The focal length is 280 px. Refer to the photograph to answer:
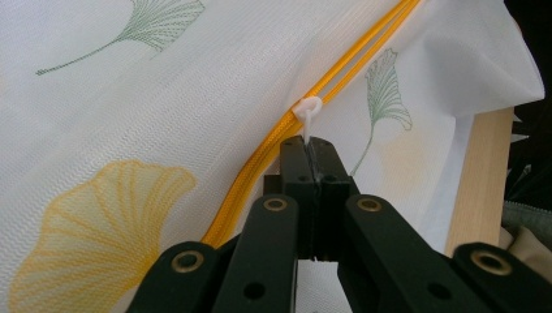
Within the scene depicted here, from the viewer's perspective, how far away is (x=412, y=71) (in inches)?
7.14

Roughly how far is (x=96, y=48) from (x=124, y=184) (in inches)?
2.26

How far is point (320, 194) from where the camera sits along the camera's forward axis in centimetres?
8.1

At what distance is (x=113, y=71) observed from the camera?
114 millimetres

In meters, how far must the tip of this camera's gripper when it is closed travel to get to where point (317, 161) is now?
0.02

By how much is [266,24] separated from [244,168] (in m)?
0.08

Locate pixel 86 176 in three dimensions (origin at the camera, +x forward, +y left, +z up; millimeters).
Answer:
(101, 68, -7)

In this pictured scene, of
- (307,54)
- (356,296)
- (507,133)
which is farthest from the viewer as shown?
(507,133)

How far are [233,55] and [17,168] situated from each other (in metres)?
0.09

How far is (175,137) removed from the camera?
115 millimetres

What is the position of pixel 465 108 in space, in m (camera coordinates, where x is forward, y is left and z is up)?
(0.183, -0.123, 0.031)

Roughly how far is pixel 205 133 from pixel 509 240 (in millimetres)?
295

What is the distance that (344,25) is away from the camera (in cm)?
15.5

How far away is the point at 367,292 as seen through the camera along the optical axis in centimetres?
6.4

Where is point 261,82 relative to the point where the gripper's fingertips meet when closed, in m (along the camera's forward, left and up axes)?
(0.022, 0.017, 0.037)

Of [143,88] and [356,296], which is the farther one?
[143,88]

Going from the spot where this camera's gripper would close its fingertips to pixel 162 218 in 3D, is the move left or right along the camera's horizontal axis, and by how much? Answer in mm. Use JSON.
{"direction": "left", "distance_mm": 53}

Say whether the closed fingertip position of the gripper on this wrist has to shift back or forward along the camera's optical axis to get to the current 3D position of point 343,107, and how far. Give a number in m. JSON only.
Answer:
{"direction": "forward", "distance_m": 0.042}

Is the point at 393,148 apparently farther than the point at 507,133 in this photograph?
No

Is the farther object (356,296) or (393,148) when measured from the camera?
(393,148)

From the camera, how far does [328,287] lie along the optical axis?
11.4cm

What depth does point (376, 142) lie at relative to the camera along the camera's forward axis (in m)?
0.16

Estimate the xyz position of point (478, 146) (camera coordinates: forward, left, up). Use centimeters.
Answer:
(21.3, -15.3, 0.7)

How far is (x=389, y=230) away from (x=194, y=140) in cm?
8.5

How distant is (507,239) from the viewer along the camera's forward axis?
0.26 metres

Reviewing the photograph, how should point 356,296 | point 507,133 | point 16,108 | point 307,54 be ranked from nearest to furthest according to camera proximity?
point 356,296, point 16,108, point 307,54, point 507,133
